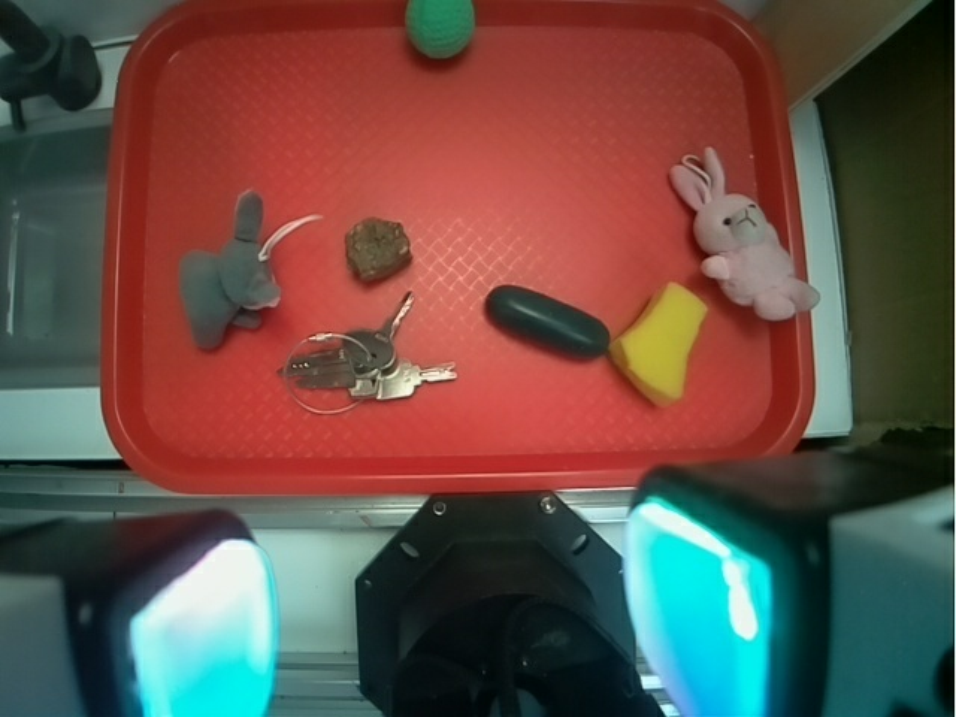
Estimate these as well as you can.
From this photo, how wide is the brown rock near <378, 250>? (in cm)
3.6 centimeters.
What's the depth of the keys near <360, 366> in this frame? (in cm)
28.0 centimeters.
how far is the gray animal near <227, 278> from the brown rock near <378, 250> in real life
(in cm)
7.9 centimeters.
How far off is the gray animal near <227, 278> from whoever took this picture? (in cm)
25.1 centimeters.
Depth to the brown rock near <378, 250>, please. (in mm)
266 millimeters.
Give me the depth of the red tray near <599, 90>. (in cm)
29.9 centimeters.
